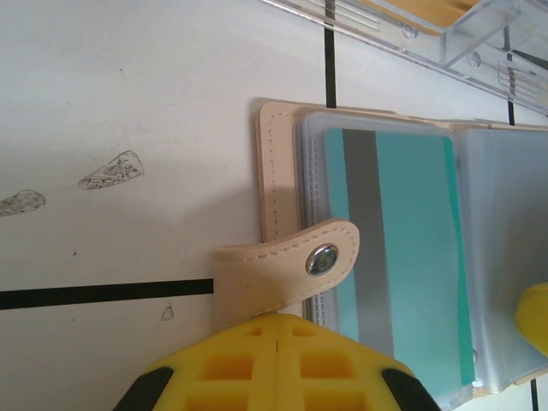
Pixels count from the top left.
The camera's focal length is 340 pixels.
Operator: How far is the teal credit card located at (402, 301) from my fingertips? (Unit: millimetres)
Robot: Roughly 41 mm.
